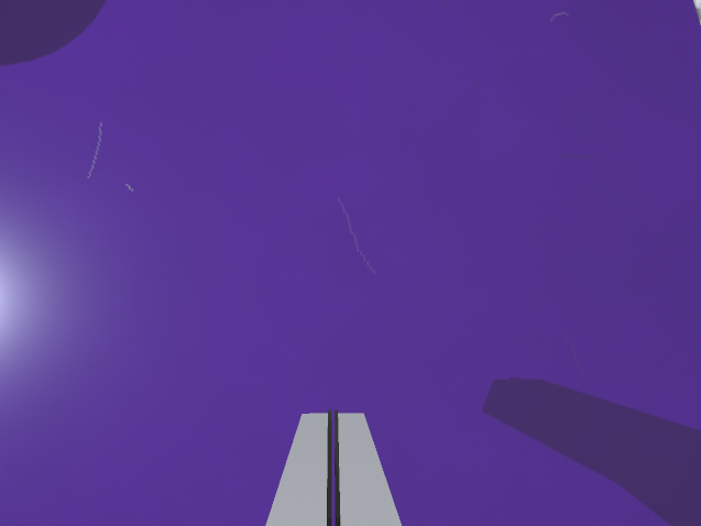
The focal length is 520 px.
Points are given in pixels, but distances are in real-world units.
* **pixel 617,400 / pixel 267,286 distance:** 12.7 cm
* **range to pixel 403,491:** 17.7 cm
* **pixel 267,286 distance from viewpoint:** 18.0 cm
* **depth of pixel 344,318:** 18.1 cm
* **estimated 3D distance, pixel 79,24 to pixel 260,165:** 8.5 cm
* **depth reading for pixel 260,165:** 18.3 cm
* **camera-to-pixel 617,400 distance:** 18.2 cm
